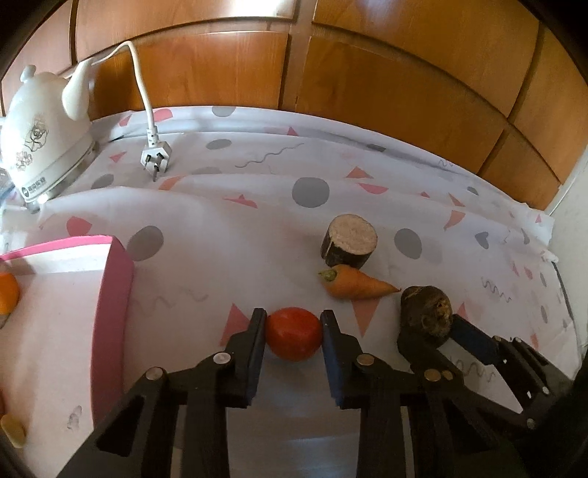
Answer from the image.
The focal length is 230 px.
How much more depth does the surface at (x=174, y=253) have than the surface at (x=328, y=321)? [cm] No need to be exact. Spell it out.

Three centimetres.

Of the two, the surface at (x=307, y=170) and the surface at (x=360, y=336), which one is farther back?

The surface at (x=307, y=170).

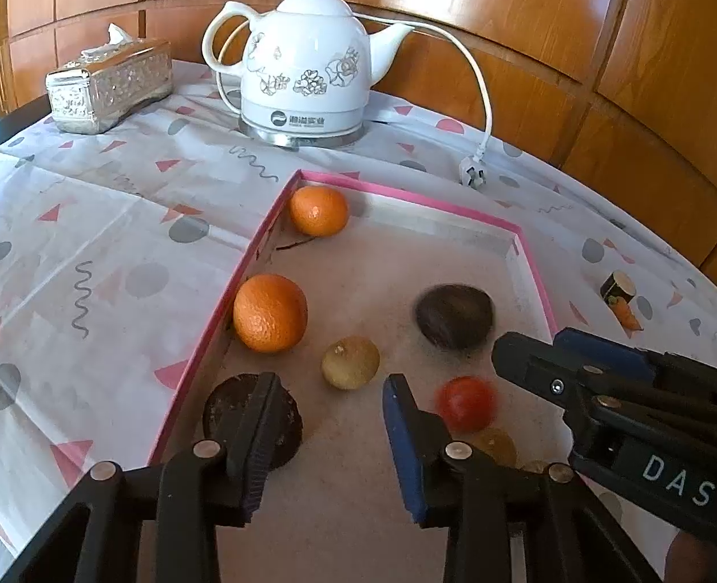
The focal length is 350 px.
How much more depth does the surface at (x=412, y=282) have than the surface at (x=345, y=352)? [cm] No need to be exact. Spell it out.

Seven centimetres.

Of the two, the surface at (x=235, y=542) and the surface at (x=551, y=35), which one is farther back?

The surface at (x=551, y=35).

